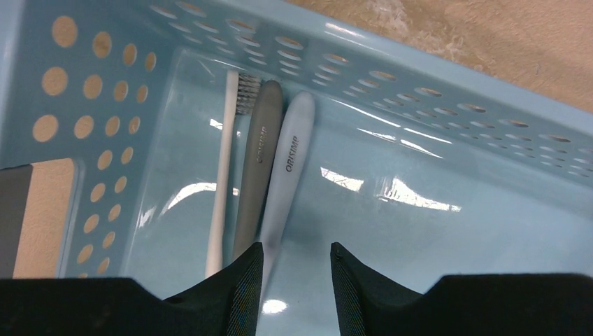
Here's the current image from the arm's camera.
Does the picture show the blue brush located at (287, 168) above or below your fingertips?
Above.

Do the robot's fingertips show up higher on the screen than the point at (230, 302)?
Yes.

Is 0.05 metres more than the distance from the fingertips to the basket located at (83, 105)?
No.

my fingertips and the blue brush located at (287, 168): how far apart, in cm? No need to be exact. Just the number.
4

